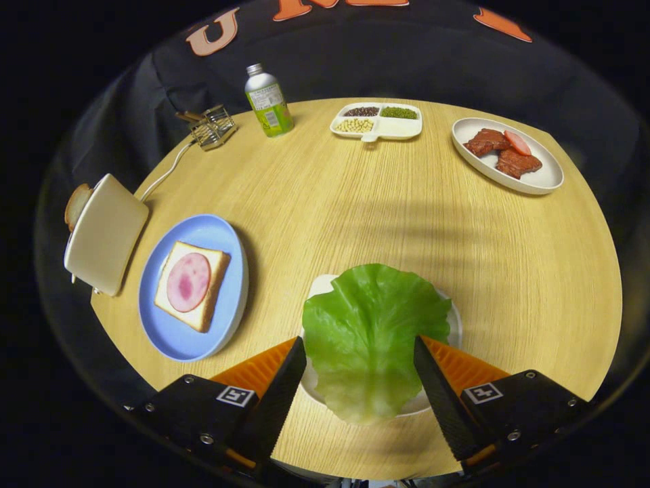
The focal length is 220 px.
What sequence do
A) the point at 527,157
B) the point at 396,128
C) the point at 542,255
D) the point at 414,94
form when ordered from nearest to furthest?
the point at 542,255 < the point at 527,157 < the point at 396,128 < the point at 414,94

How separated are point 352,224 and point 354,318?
0.140 meters

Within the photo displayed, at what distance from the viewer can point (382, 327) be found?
13.4 cm

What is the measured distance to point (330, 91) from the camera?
1.674ft

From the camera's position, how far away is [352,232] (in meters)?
0.246

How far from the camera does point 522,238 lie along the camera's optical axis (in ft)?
0.599

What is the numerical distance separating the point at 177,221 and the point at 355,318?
39.0 centimetres

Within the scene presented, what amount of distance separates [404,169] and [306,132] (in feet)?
0.750

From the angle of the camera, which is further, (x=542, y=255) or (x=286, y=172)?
(x=286, y=172)

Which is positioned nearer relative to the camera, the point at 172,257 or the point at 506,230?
the point at 506,230

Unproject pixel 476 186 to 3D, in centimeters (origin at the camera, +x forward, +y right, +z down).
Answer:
(23.0, 19.1, -8.9)

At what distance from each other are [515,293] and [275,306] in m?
0.255

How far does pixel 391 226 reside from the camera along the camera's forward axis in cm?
23.7

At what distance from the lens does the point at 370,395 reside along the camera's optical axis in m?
0.110

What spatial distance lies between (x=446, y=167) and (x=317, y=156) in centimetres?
19.7

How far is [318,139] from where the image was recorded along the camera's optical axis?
359 millimetres

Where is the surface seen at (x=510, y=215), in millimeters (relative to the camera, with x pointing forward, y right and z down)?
(199, 222, -43)

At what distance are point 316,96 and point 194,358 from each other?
757mm

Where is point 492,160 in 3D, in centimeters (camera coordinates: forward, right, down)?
(23.3, 23.5, -14.6)

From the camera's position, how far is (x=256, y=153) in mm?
390

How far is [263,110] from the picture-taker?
0.333 meters

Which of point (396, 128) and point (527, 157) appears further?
point (396, 128)

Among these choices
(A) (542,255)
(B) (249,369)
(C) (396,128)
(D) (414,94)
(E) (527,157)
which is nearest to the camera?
(B) (249,369)
